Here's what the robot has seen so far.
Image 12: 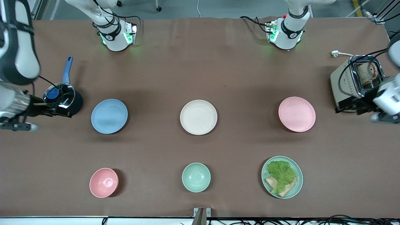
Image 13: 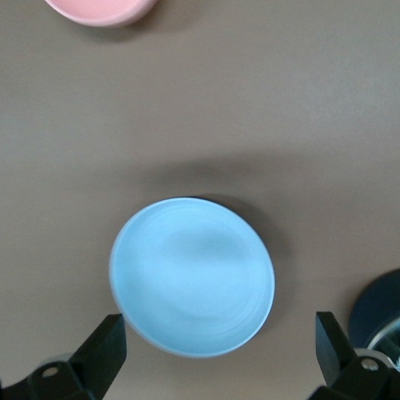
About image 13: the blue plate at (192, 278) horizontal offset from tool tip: left 2.0 in
